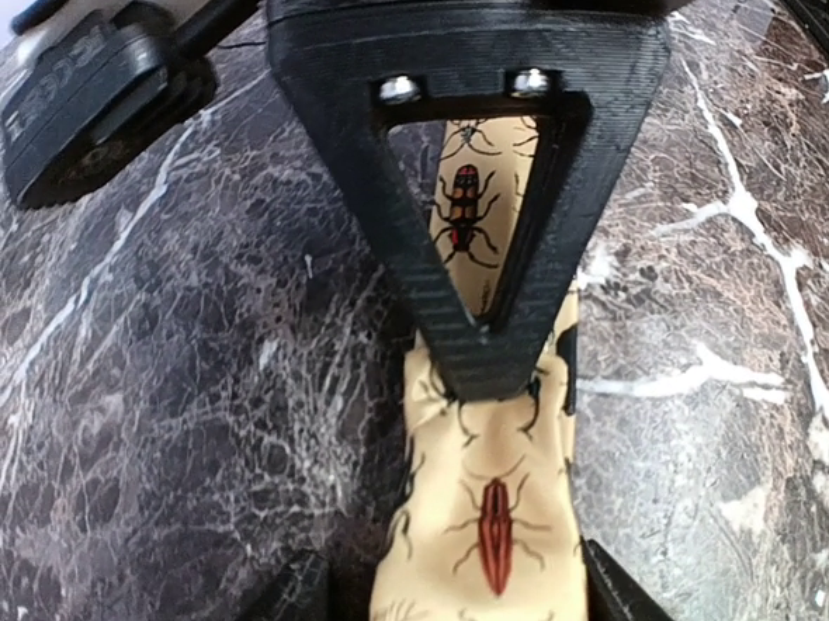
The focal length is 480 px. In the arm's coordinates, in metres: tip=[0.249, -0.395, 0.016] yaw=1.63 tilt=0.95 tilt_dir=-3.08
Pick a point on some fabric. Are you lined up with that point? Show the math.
Fabric: pixel (492, 537)
Going straight down, the gripper lands at: (449, 569)
Offset right in the image ≈ 0.007 m
Offset up in the image ≈ 0.006 m
Image right, in the arm's axes = (cos(yaw), sin(yaw)) = (cos(1.63), sin(1.63)) = (-0.059, 0.998)
Image up, in the arm's axes = (-sin(yaw), cos(yaw)) = (-0.998, -0.059)
Move = offset right × image right + offset up × image up = 0.007 × (-0.059, 0.998) + 0.006 × (-0.998, -0.059) = (-0.006, 0.007) m
Goal = tip + move = (0.249, -0.395) + (-0.006, 0.007) = (0.243, -0.388) m
Length of the move = √((-0.006)² + 0.007²) = 0.009 m
Lined up (within 0.02 m)? 0.009 < 0.02, so yes
